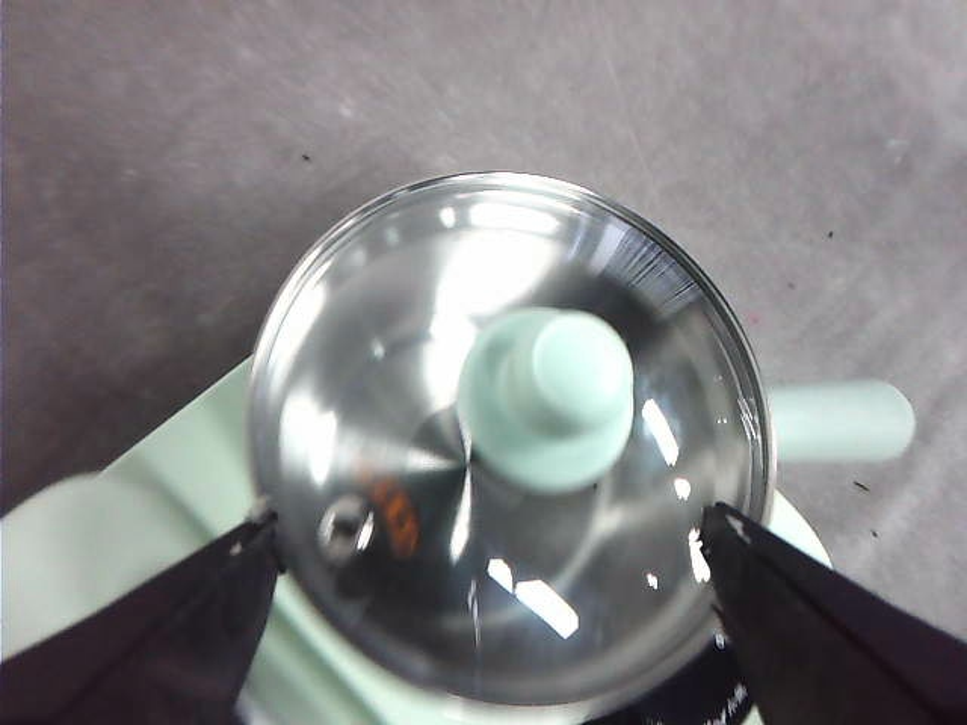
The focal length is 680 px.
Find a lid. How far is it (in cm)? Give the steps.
Location: (431, 559)
Edges: (408, 678), (602, 199)
Size in pixels = sqrt((602 - 408)**2 + (678 - 199)**2) = 517 px
Actual size ~ 15.7 cm
Distance from the camera = focal length * actual size / size in pixels = 680 * 15.7 / 517 = 20.6 cm
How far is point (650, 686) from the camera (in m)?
0.18
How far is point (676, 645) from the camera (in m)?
0.19
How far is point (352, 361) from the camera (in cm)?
20.2
